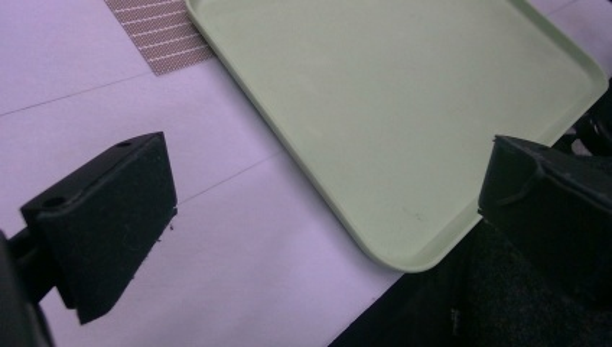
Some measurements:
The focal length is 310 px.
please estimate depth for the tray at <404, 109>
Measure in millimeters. Around 251 mm.
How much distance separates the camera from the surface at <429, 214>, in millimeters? Around 212 mm.
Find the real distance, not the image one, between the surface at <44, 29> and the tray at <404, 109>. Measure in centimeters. Around 25.6 cm.
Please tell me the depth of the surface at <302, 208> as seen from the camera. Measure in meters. Around 0.193 m.
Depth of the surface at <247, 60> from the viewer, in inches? Around 9.1 in.
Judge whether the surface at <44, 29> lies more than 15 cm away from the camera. Yes.
